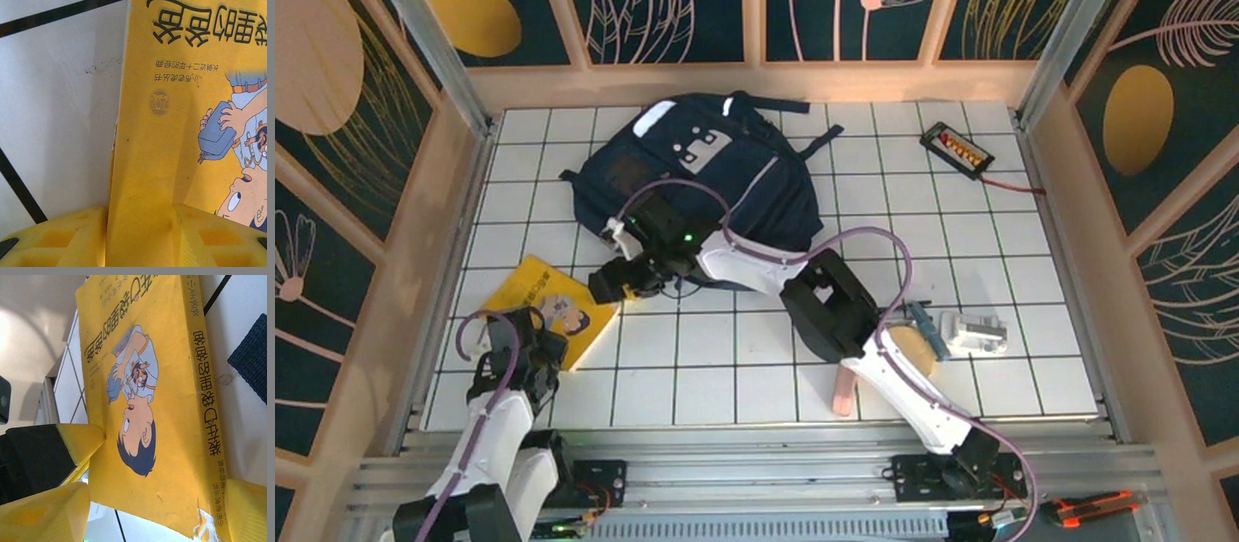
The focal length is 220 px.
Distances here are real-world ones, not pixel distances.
The estimated distance from the spot at pixel x=126, y=316 to the spot at pixel x=163, y=415 is 83 millimetres.
The spot at pixel x=89, y=369 is more remote from the camera than the spot at pixel x=227, y=470 by 113 millimetres.
Measured from the camera, the spot at pixel x=163, y=415 is 122 millimetres away.
The estimated depth of the spot at pixel x=25, y=442 from the camera is 162 millimetres.
The distance from the camera to the spot at pixel x=84, y=526 is 89 millimetres.
Comparing the spot at pixel x=212, y=441 and the spot at pixel x=126, y=316, the more distant object is the spot at pixel x=126, y=316.
